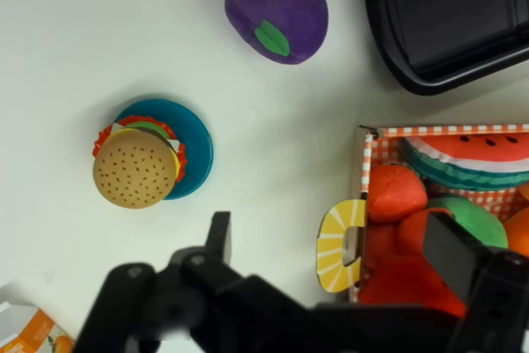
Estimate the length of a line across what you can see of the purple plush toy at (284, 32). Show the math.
Real span ≈ 6.8 cm
Edges: (238, 32), (326, 32)
Span in the image = 326 - 238 = 88 px
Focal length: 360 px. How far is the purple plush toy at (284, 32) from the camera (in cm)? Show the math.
Distance = focal length × real span / span in the image = 360 × 6.8 / 88 = 27.8 cm
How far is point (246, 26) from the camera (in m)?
0.270
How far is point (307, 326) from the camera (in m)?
0.079
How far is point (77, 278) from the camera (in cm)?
40.8
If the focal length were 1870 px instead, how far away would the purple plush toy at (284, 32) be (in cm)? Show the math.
Distance = focal length × real span / span in the image = 1870 × 6.8 / 88 = 144.5 cm
